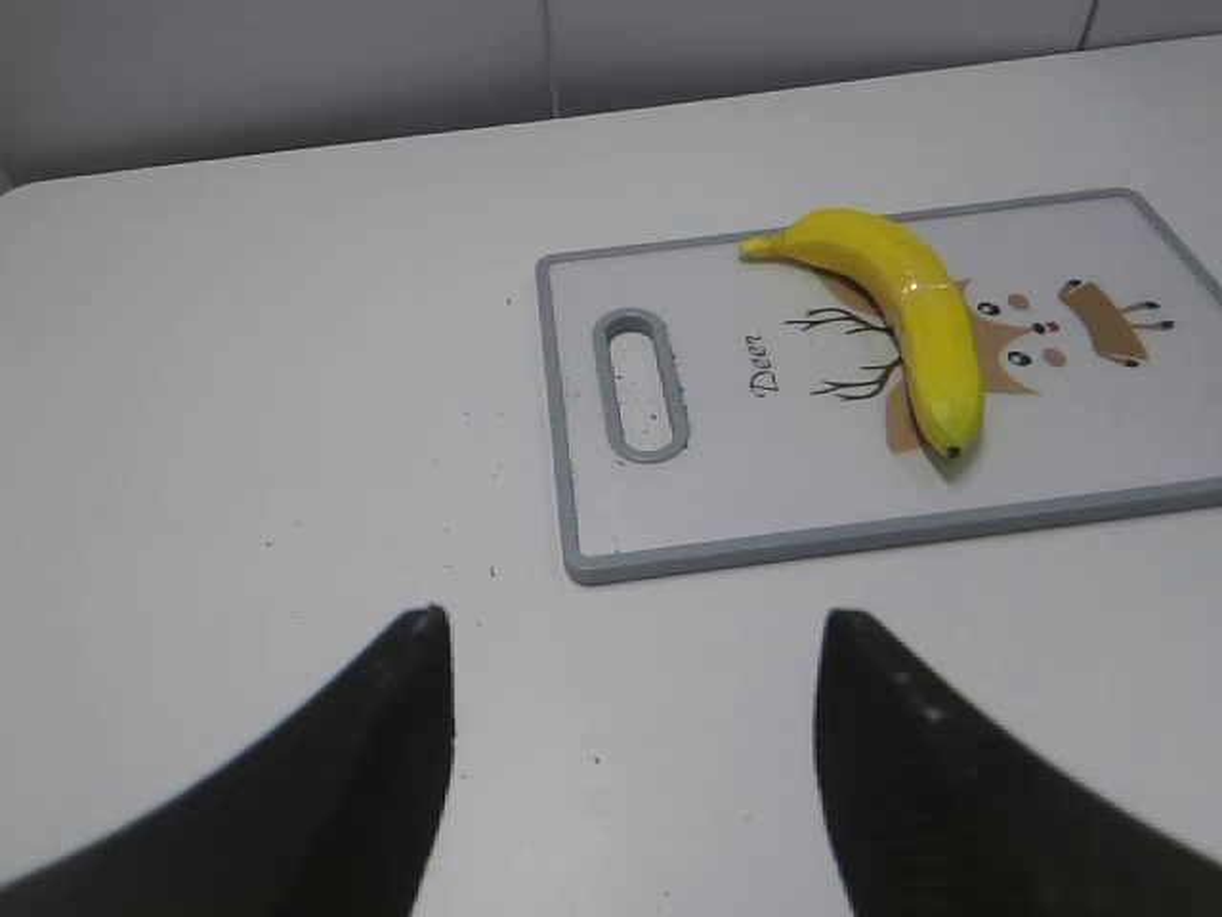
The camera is 34.4 centimeters above the table.
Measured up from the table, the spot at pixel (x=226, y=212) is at 0.0 centimeters.
